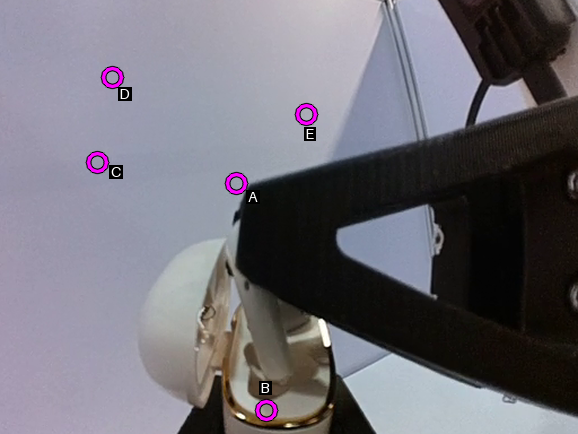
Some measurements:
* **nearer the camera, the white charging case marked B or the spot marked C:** The white charging case marked B.
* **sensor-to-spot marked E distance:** 786 mm.
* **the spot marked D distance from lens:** 564 mm.
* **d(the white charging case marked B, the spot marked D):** 635 mm.
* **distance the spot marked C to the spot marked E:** 433 mm.
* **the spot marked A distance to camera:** 689 mm.
